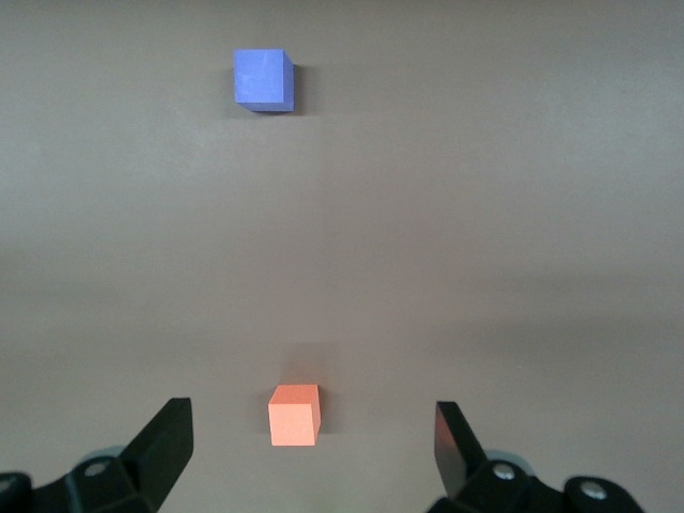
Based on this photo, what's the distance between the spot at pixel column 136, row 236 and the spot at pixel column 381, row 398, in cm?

42.9 cm

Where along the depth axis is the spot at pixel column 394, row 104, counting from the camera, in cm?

54.1 cm

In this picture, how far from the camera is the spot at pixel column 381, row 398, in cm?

61.1 cm

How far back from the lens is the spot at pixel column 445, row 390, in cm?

60.1 cm

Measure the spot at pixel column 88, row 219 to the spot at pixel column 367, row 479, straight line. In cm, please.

57.2 cm

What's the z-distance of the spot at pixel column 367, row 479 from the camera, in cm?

63.6 cm

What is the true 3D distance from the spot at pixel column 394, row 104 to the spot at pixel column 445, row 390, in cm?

40.8 cm

